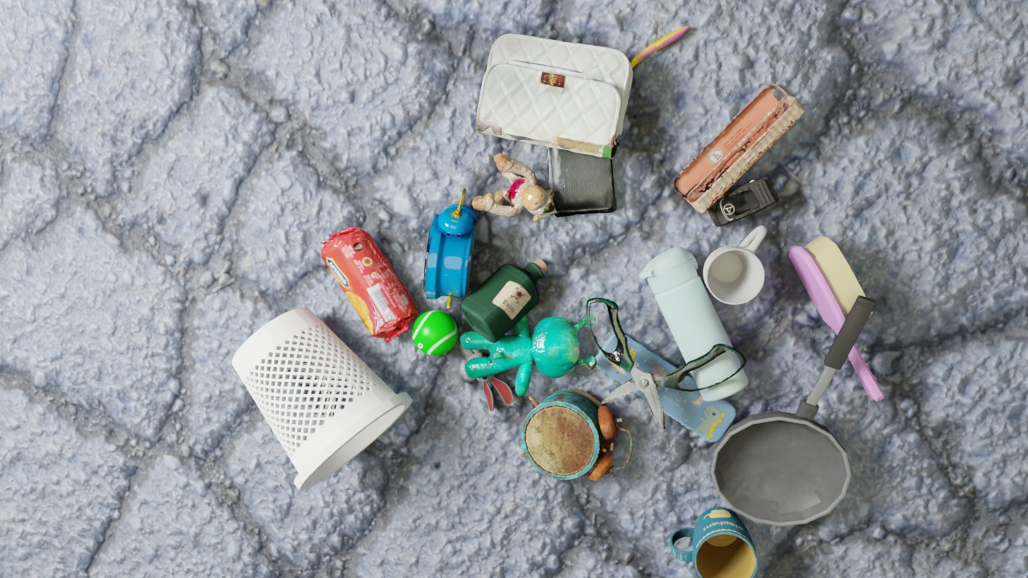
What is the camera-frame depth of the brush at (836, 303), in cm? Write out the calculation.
Opposite edges: (797, 245), (881, 400)
Physical size across the line of sight ≈ 22.8 cm
Apparent size = √((881 - 797)² + (400 - 245)²) = 176 px
Focal length ≈ 740 px
Distance from the camera = focal length × physical size / apparent size = 740 × 22.8 / 176 = 95.9 cm
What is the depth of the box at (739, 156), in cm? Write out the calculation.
Opposite edges: (789, 95), (685, 200)
Physical size across the line of sight ≈ 19.3 cm
Apparent size = √((789 - 685)² + (200 - 95)²) = 148 px
Distance from the camera = focal length × physical size / apparent size = 740 × 19.3 / 148 = 96.5 cm
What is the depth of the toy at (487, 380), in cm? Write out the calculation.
Opposite edges: (465, 349), (508, 405)
Physical size across the line of sight ≈ 10.3 cm
Apparent size = √((508 - 465)² + (405 - 349)²) = 71 px
Distance from the camera = focal length × physical size / apparent size = 740 × 10.3 / 71 = 107.4 cm
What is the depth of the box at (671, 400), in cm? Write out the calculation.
Opposite edges: (600, 352), (723, 435)
Physical size across the line of sight ≈ 20.8 cm
Apparent size = √((723 - 600)² + (435 - 352)²) = 148 px
Distance from the camera = focal length × physical size / apparent size = 740 × 20.8 / 148 = 104.0 cm
